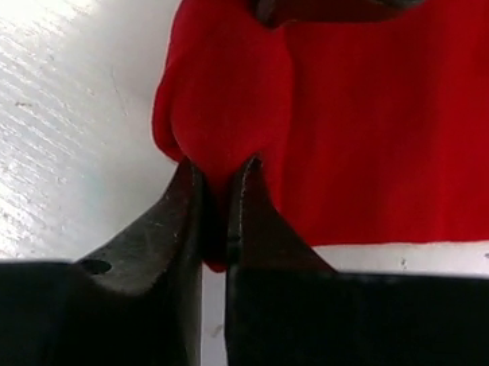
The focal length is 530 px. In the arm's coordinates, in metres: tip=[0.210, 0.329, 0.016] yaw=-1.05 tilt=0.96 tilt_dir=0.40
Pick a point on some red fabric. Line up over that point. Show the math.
Red fabric: at (477, 115)
Spot straight below the gripper: (218, 169)
Error right in the image ≈ 0.086 m
Error up in the image ≈ 0.017 m
Image right, in the arm's axes = (cos(yaw), sin(yaw)) = (cos(-1.05), sin(-1.05)) = (0.498, -0.867)
Image up, in the arm's axes = (-sin(yaw), cos(yaw)) = (0.867, 0.498)
Move = error right × image right + error up × image up = 0.086 × (0.498, -0.867) + 0.017 × (0.867, 0.498) = (0.058, -0.066) m
Target = tip + move = (0.210, 0.329) + (0.058, -0.066) = (0.268, 0.263) m
Length of the move = √(0.058² + (-0.066)²) = 0.088 m
Lined up before moving (within 0.02 m)? 0.088 ≥ 0.02, so no
